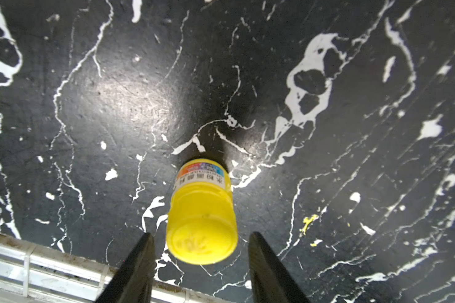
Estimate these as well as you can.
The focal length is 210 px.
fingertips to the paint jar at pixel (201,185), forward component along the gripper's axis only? 16 mm.
